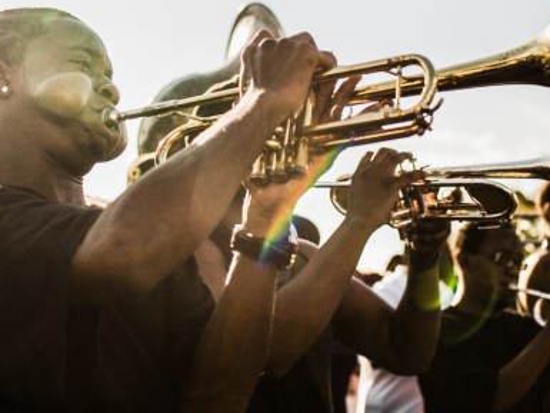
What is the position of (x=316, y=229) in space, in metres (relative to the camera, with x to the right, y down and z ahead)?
(0.18, 0.10, 3.70)

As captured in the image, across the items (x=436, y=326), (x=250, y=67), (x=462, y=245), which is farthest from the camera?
(x=462, y=245)

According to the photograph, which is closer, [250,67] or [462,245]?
[250,67]

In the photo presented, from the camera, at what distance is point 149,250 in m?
1.76

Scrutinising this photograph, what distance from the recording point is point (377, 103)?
2.79m

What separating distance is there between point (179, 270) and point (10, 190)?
57cm

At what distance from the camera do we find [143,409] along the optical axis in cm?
205

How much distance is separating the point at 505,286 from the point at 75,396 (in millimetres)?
4039

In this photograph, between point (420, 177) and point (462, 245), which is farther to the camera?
point (462, 245)

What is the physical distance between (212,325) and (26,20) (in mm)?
1053

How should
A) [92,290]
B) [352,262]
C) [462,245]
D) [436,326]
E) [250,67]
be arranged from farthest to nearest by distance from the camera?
[462,245], [436,326], [352,262], [250,67], [92,290]

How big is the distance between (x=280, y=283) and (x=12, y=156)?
1176mm

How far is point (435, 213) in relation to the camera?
3.43 meters

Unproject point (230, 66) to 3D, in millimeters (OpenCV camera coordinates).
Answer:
(-229, -722, 4261)

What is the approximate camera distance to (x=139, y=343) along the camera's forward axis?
2123mm

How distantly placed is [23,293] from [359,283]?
1.94m

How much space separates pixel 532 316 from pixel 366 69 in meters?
3.47

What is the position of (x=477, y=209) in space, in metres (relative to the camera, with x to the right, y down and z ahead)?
(0.85, 0.01, 3.59)

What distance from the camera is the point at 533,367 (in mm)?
4647

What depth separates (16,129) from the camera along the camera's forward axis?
229 cm

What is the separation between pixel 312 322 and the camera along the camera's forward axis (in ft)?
8.69

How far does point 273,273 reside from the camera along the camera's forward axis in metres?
2.21
